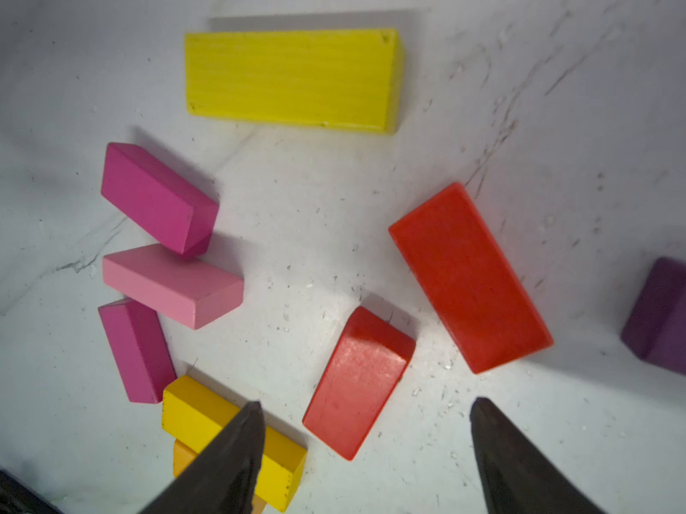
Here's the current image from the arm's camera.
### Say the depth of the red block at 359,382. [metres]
Close to 0.121 metres.

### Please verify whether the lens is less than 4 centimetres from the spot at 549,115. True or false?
false

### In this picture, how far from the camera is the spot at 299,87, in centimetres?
About 10.5 centimetres.

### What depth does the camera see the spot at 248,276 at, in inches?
The camera is 6.0 inches from the spot at 248,276.

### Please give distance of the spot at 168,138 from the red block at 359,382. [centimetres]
It's about 14.7 centimetres.

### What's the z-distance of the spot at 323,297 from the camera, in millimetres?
I'd estimate 138 millimetres.

